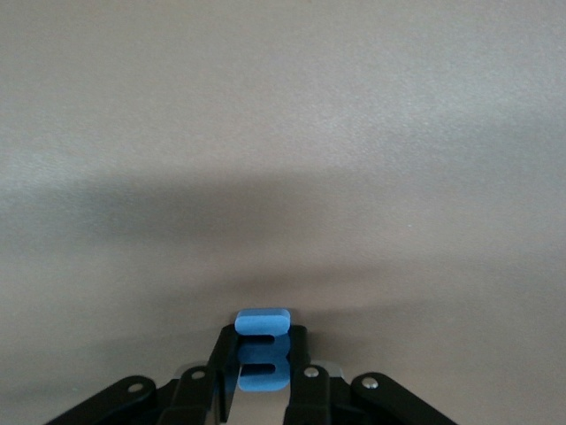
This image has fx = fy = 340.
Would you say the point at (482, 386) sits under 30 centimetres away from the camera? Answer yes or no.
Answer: yes
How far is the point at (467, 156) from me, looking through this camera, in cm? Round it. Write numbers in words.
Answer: fifteen centimetres
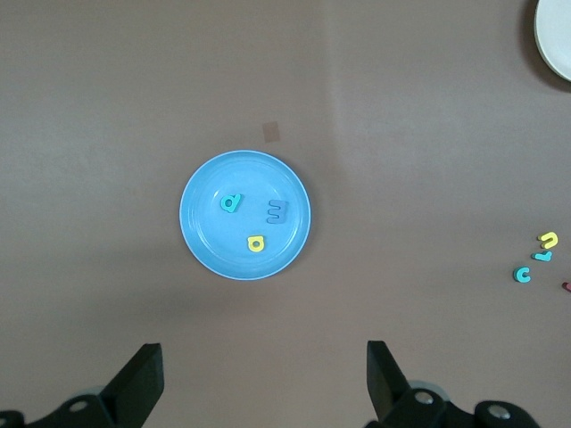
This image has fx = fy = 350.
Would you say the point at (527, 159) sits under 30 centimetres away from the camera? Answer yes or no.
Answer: no
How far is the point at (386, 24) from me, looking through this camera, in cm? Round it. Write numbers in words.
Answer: fifty-two centimetres
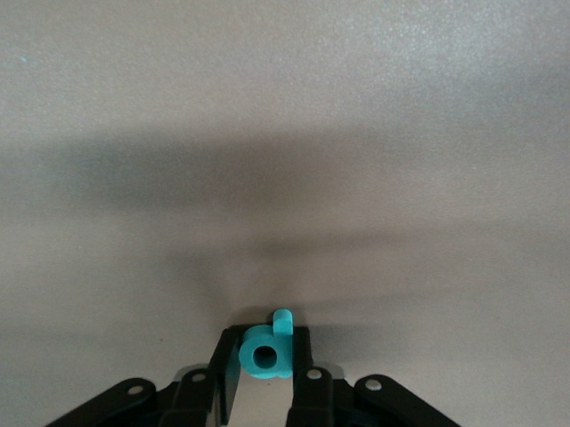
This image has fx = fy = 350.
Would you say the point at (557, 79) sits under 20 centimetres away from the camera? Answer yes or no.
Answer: yes
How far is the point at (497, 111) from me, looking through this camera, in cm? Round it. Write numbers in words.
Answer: twelve centimetres
